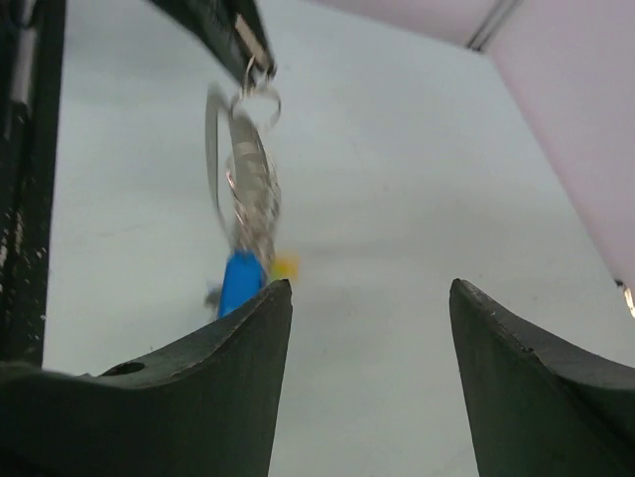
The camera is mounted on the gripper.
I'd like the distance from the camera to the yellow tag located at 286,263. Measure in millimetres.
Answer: 407 millimeters
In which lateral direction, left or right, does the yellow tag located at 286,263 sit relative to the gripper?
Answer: left
